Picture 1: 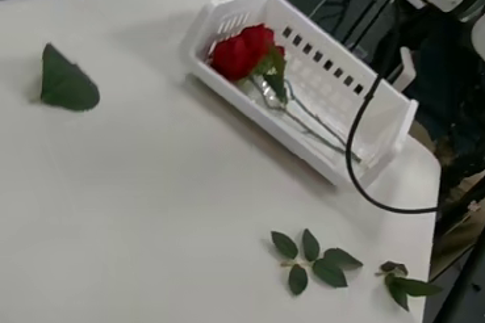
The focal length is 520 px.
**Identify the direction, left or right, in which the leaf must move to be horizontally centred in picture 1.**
right

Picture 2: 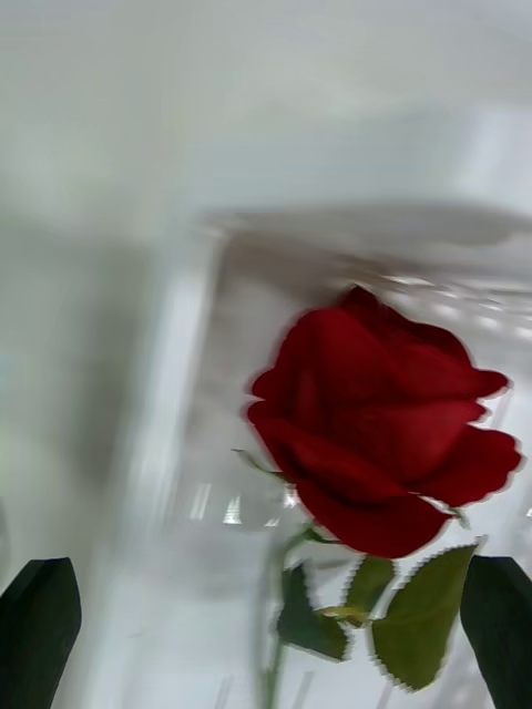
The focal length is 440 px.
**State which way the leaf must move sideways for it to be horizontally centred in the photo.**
left

